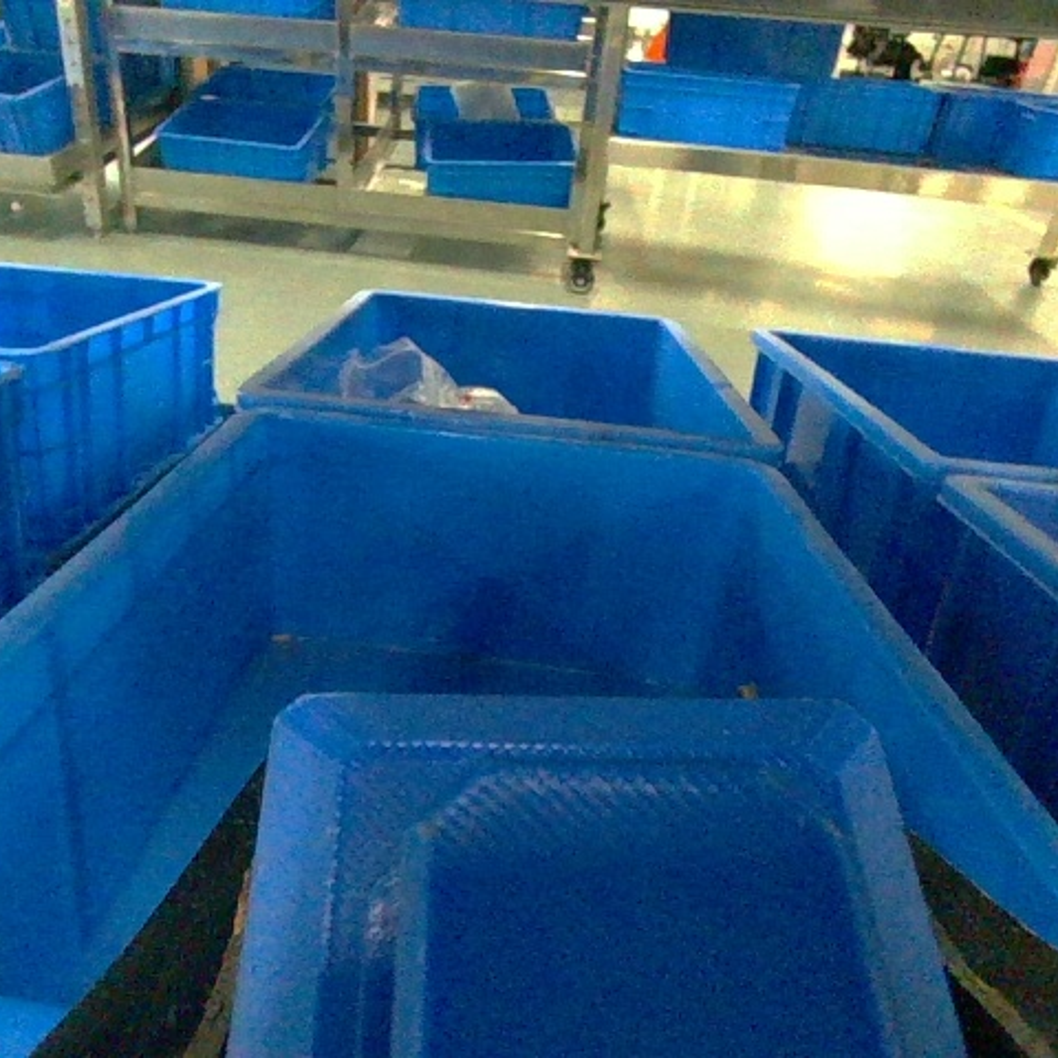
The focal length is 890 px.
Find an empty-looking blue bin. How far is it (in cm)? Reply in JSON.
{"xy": [642, 836], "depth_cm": 6.5}
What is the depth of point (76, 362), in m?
0.683
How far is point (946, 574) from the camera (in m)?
0.516
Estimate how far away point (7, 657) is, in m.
0.276
